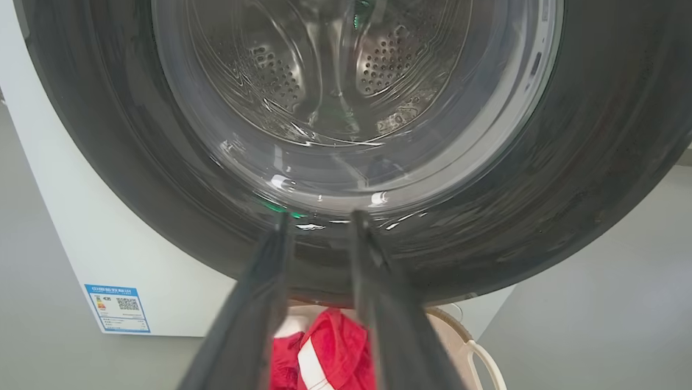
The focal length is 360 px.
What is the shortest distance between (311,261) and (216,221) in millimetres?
109

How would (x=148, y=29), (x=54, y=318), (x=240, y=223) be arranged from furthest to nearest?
(x=54, y=318) > (x=240, y=223) > (x=148, y=29)

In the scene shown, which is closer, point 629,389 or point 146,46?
point 146,46

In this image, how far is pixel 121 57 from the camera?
0.273 metres

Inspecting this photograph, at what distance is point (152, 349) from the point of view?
0.555 m

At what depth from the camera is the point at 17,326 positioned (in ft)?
1.774

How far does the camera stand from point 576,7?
0.275m

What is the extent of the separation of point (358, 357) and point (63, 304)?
0.522 m

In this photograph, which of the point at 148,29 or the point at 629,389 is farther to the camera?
the point at 629,389

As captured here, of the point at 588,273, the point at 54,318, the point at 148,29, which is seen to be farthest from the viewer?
the point at 588,273

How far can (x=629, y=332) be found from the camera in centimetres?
71.8

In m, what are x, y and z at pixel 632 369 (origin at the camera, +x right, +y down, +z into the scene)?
(0.492, 0.300, 0.657)

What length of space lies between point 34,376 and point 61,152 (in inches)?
14.95

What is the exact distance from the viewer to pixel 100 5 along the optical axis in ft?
0.807

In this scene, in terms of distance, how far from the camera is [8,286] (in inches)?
23.11

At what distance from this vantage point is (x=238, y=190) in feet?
1.162

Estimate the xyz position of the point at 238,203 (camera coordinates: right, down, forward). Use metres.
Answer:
(-0.108, 0.008, 0.355)

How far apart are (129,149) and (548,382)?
2.269ft

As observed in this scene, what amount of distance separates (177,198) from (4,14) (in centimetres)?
21.3

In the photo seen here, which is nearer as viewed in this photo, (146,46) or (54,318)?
(146,46)

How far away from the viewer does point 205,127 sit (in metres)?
0.338

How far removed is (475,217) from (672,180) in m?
1.218

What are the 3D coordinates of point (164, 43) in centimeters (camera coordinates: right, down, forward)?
(-15.9, -13.2, 29.1)
